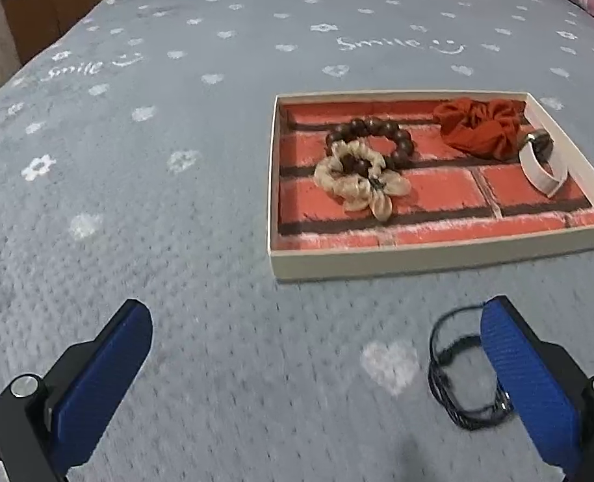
Relative to the camera, is the shallow brick-patterned tray at pixel column 444, row 261 nearer than the rust scrunchie at pixel column 480, row 125?
yes
How far does the spot at column 6, row 227 sit from the beige scrunchie at pixel column 360, row 183?
377 mm
Where along the depth axis is the beige scrunchie at pixel column 360, row 183, counting from the camera?
345 mm
How far into the scene is the spot at column 301, row 156, counting from the camera?
415 mm
which is nearer, the spot at column 140, row 291 or the spot at column 6, row 227
the spot at column 140, row 291
Could you work out the distance between the shallow brick-patterned tray at pixel column 444, row 261 and the spot at column 46, row 245?
362 mm
From the camera's point of view, which is nearer: the spot at column 46, row 245 or the spot at column 25, row 317?
the spot at column 25, row 317
